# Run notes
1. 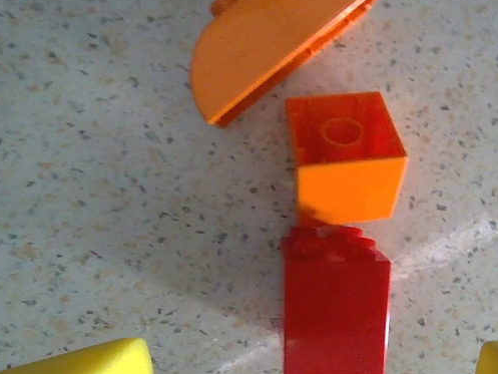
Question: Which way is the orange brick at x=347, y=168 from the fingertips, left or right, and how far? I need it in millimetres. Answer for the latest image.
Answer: 9 mm to the right.

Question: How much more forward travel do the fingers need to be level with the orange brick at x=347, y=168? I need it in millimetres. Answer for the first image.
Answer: Approximately 37 mm.

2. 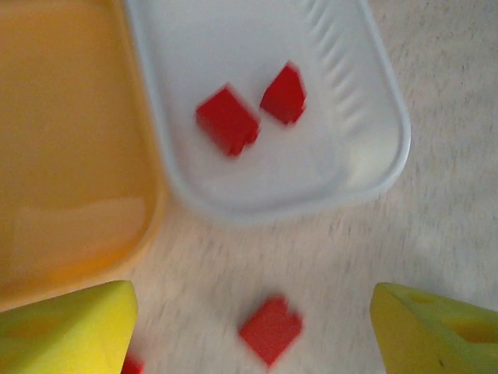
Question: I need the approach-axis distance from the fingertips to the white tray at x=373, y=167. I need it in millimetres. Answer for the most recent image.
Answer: Approximately 135 mm.

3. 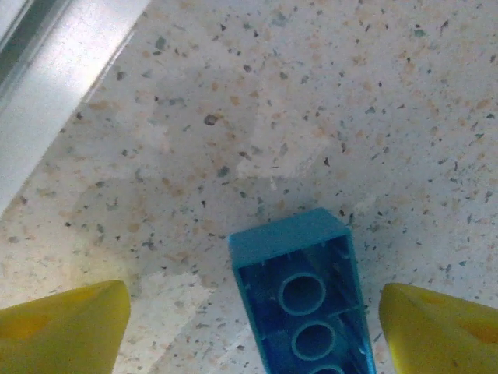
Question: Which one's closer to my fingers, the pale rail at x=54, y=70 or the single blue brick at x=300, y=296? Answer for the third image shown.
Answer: The single blue brick.

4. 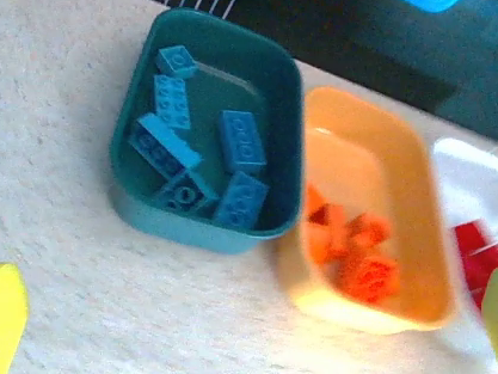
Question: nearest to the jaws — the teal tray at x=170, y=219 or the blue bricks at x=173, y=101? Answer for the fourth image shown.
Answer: The teal tray.

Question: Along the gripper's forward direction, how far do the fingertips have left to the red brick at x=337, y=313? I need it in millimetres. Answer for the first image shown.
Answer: Approximately 24 mm.

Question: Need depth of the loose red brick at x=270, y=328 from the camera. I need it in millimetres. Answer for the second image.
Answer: Approximately 212 mm.

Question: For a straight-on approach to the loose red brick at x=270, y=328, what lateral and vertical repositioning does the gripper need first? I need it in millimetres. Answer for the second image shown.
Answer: 12 mm to the right and 113 mm down.

